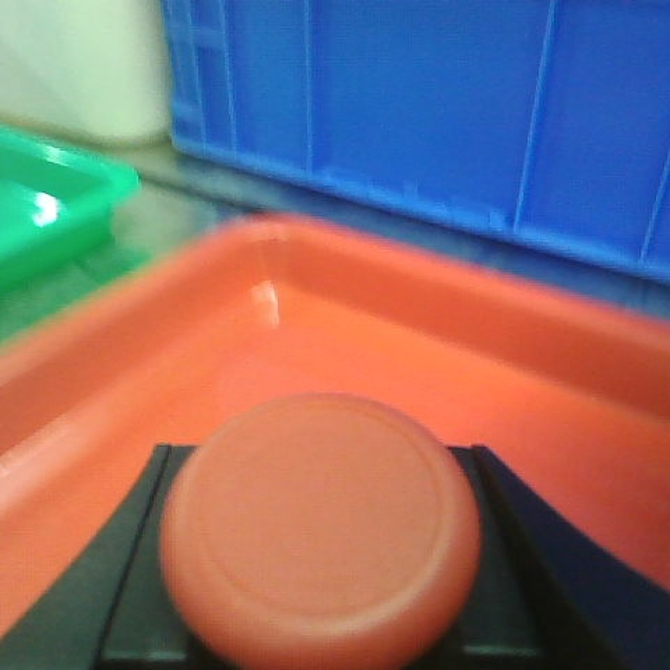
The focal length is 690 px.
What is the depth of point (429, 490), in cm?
8.4
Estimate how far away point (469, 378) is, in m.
0.278
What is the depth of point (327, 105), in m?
0.408
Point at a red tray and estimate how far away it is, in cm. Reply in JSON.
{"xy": [633, 418], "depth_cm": 25.5}
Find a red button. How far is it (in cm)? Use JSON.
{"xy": [318, 540], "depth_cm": 7.8}
